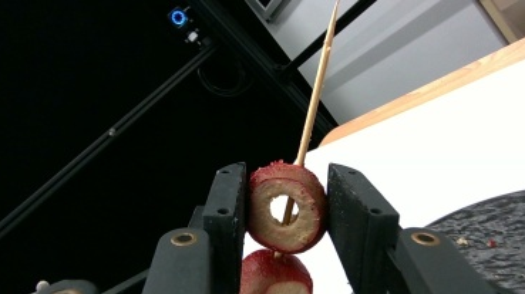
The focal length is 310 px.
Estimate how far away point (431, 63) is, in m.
1.323
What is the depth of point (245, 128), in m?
1.479
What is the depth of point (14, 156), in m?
1.009
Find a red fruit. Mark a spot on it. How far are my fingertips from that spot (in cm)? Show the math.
Where the fingertips would meet: pixel (287, 188), depth ≈ 11.2 cm
Red fruit: pixel (282, 179), depth ≈ 8.8 cm
Ahead = object depth − fingertip depth = 8.8 − 11.2 = -2.4 cm
Right of the fingertips ≈ -0.3 cm
Down from the fingertips ≈ -0.4 cm
Total distance = √(ahead² + right² + down²) = √((-2.4)² + (-0.3)² + (-0.4)²) = 2.5 cm
